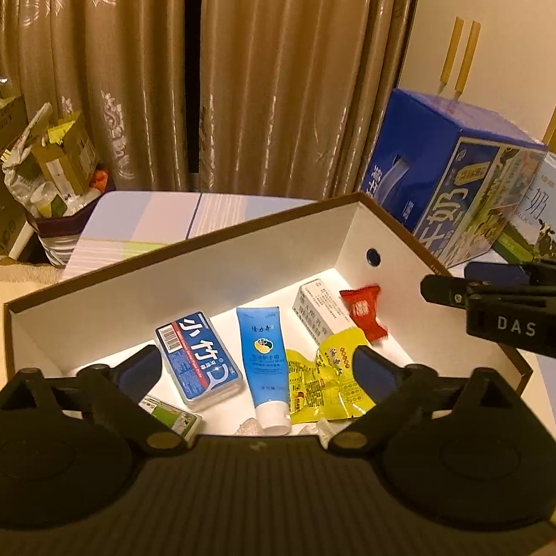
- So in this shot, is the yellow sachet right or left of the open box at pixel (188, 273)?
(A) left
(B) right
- (B) right
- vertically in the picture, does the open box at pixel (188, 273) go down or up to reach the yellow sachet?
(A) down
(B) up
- (A) down
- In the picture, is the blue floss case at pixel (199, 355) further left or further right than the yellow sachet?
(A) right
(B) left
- (B) left
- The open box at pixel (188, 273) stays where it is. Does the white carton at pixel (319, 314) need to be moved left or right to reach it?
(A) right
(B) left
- (B) left
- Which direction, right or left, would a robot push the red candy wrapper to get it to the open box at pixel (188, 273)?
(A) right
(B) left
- (B) left
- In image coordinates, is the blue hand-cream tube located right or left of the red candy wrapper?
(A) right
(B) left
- (B) left
